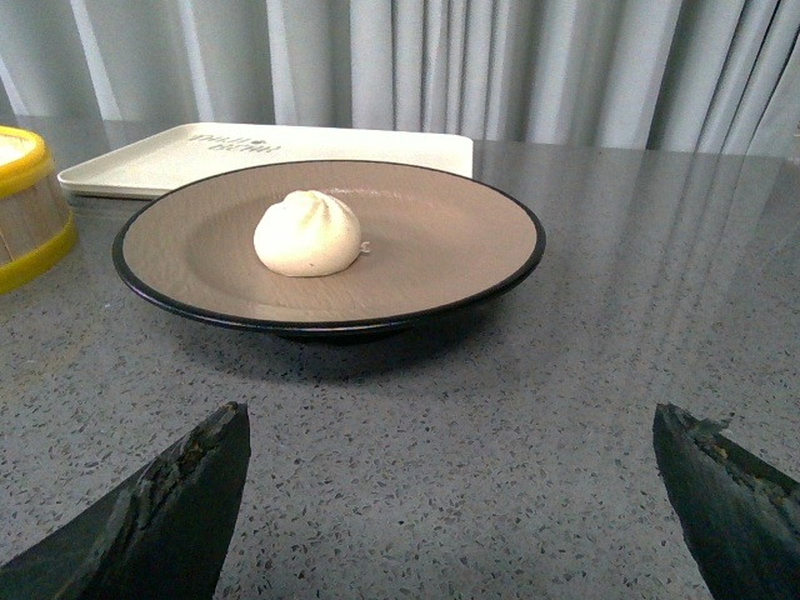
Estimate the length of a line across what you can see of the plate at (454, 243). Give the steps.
True span ≈ 20.5 cm
Edges: (114, 248), (544, 248)
Span in pixels = 544 - 114 = 430 px
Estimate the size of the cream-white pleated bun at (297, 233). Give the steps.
True span ≈ 5.5 cm
Edges: (255, 233), (360, 233)
Span in pixels = 360 - 255 = 105 px
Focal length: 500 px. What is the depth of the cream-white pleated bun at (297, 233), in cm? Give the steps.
Depth = focal length · true span / span in pixels = 500 · 5.5 / 105 = 26.2 cm
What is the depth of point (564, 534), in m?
0.163
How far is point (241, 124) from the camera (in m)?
0.694
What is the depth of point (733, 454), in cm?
8.1
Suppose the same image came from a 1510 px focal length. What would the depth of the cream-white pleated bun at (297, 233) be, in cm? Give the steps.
Depth = focal length · true span / span in pixels = 1510 · 5.5 / 105 = 79.1 cm
